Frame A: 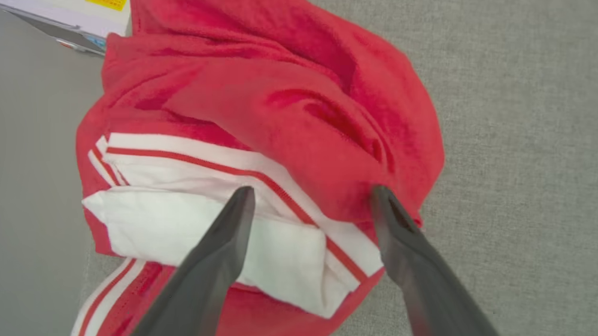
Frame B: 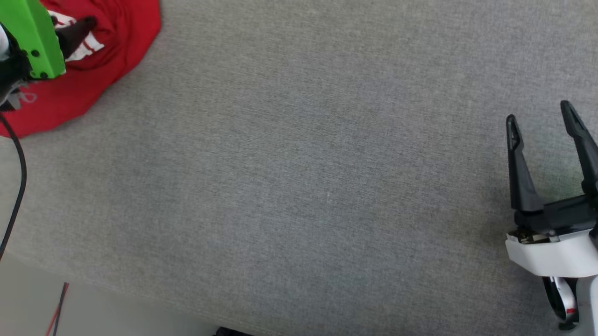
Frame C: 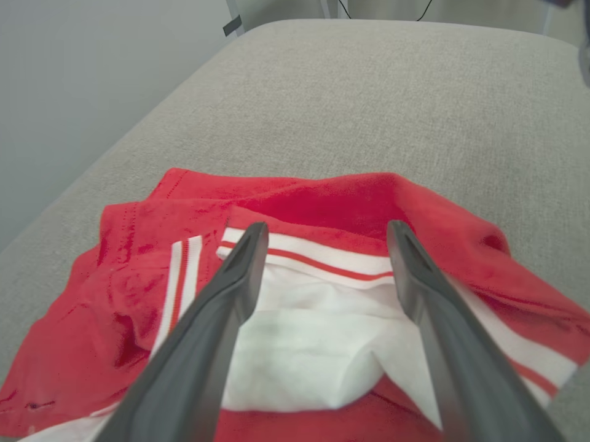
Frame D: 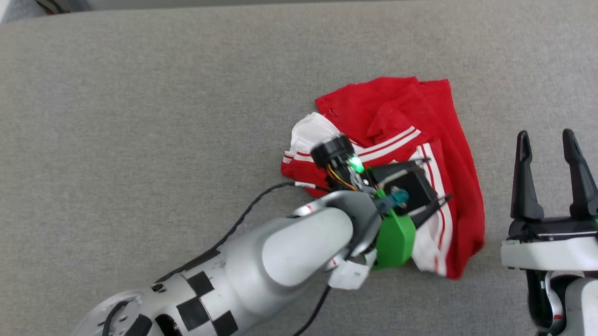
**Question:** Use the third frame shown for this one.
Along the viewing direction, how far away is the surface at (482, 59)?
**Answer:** ~34.3 centimetres

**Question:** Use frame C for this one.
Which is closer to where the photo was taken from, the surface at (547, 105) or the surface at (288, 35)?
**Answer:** the surface at (547, 105)

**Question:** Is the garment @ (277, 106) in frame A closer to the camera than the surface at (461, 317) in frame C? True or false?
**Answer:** false

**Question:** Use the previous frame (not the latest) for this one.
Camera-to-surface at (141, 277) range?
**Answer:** ~16.8 centimetres

